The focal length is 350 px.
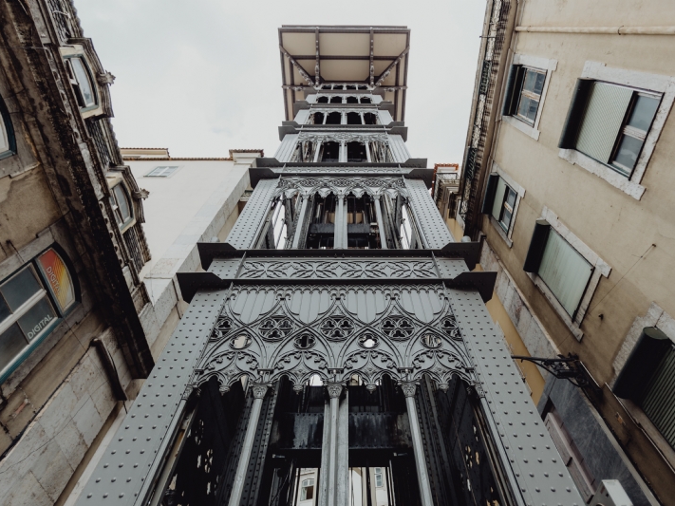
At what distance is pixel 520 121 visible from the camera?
415 inches

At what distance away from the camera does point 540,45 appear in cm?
944

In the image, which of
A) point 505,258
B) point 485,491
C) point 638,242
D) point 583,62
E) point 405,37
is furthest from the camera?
point 405,37

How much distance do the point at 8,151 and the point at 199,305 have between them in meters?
4.73

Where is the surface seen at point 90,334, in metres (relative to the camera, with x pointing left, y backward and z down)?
(6.08, -8.73, 2.01)

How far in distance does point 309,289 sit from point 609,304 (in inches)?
228

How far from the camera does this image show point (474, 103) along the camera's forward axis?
44.1ft

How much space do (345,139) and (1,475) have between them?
531 inches

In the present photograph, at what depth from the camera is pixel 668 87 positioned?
5.43 m

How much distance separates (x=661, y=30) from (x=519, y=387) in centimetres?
614

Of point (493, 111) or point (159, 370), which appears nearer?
point (159, 370)

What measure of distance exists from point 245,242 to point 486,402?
557 cm

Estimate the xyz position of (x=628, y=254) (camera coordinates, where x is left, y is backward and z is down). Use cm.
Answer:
(-528, -620, 3)

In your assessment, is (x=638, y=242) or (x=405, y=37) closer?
(x=638, y=242)

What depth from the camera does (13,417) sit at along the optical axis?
260 inches

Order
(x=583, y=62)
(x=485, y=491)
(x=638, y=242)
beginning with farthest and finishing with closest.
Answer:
(x=583, y=62)
(x=638, y=242)
(x=485, y=491)

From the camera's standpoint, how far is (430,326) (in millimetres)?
5757

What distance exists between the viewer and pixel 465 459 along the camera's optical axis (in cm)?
570

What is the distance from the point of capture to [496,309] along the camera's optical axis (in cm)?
1228

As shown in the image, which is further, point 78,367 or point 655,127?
point 78,367

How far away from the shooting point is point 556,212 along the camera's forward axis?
8464mm

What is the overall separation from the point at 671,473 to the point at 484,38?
1328cm

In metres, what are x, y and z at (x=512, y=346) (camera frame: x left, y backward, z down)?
(-5.55, -10.95, 2.98)
